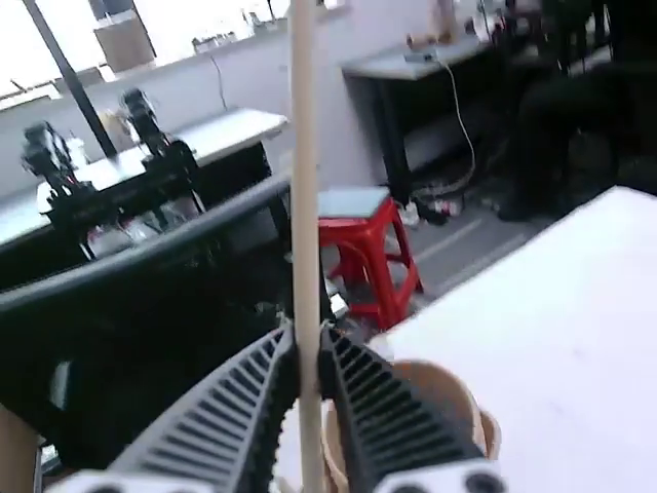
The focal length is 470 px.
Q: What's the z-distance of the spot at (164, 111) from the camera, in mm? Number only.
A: 1571
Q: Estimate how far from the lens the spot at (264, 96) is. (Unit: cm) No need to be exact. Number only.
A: 169
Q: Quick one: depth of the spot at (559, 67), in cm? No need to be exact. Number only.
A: 133
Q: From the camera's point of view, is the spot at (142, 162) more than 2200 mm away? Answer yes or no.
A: no
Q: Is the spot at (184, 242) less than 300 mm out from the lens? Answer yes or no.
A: no
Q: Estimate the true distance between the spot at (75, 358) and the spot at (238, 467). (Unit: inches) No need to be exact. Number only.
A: 19
